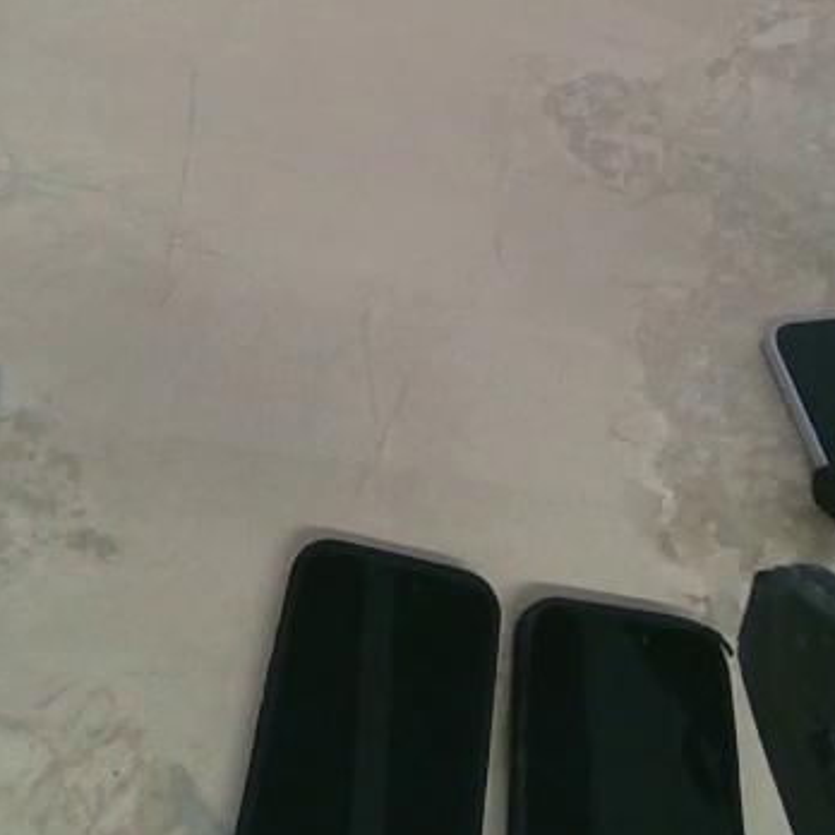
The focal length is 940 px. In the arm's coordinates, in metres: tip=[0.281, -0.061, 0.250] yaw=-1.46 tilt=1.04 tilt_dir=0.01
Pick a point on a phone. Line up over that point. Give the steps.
Phone: pixel (370, 757)
Where the gripper would land: (195, 817)
Offset right in the picture ≈ 0.055 m
Offset up in the picture ≈ 0.017 m
Picture right, in the arm's axes = (cos(yaw), sin(yaw)) = (cos(-1.46), sin(-1.46)) = (0.111, -0.994)
Picture up, in the arm's axes = (-sin(yaw), cos(yaw)) = (0.994, 0.111)
Move = offset right × picture right + offset up × picture up = 0.055 × (0.111, -0.994) + 0.017 × (0.994, 0.111) = (0.023, -0.053) m
New position = tip + move = (0.281, -0.061) + (0.023, -0.053) = (0.304, -0.114) m
Distance to move = √(0.023² + (-0.053)²) = 0.058 m
Already lined up (within 0.02 m)? 0.058 ≥ 0.02, so no
